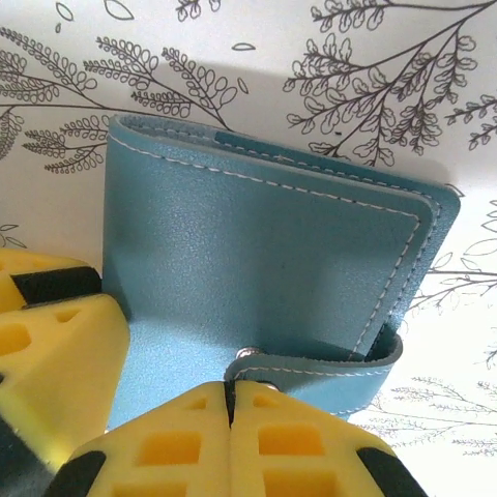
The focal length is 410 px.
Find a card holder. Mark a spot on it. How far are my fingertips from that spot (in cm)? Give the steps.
Where the fingertips would meet: pixel (229, 402), depth: about 9.3 cm
Card holder: pixel (282, 256), depth: about 9.1 cm
Forward = object depth - fingertip depth = 9.1 - 9.3 = -0.2 cm
Right of the fingertips: about 1.2 cm
Down from the fingertips: about -3.4 cm
Distance = sqrt(forward^2 + right^2 + down^2) = sqrt((-0.2)^2 + 1.2^2 + (-3.4)^2) = 3.6 cm
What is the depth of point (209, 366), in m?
0.111
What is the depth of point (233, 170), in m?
0.084
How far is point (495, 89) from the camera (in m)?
0.083
